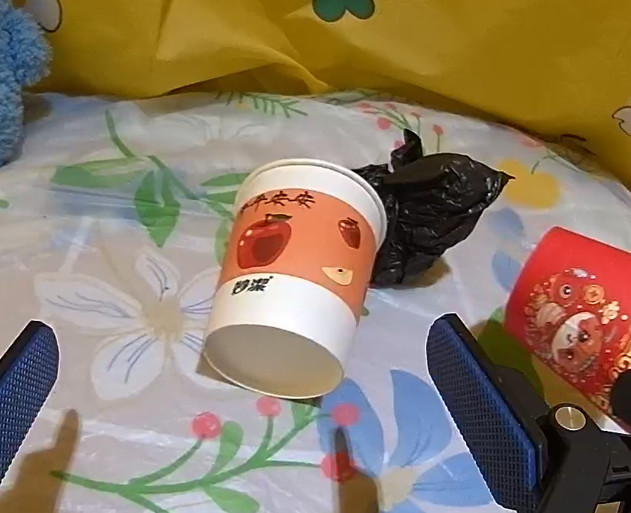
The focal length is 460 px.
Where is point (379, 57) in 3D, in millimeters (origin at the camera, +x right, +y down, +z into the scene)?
(59, -169, 369)

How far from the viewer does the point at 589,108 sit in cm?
35.7

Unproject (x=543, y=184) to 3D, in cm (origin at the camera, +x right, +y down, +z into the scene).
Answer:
(20.3, -5.7, 36.7)

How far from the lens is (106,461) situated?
0.141m

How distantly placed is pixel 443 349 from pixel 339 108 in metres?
0.283

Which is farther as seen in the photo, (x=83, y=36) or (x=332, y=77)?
(x=332, y=77)

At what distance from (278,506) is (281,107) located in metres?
0.279

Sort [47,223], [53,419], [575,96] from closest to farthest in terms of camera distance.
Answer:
[53,419] → [47,223] → [575,96]

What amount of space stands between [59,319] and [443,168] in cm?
19.0

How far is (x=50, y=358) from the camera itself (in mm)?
100

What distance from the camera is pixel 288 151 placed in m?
0.313

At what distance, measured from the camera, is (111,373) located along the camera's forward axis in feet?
0.551

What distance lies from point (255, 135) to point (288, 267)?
0.182 metres

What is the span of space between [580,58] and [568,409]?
35.8 cm

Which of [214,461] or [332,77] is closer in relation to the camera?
[214,461]

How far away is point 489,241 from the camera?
1.010 feet

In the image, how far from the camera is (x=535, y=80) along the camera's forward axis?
1.158 ft

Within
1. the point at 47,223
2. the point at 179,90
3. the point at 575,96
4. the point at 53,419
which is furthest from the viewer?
the point at 575,96

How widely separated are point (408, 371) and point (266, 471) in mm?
84

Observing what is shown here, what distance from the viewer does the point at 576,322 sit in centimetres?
15.0

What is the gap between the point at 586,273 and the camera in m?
0.154

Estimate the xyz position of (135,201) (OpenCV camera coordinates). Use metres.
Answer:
(-0.098, -0.029, 0.237)

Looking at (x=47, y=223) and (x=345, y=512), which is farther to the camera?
(x=47, y=223)
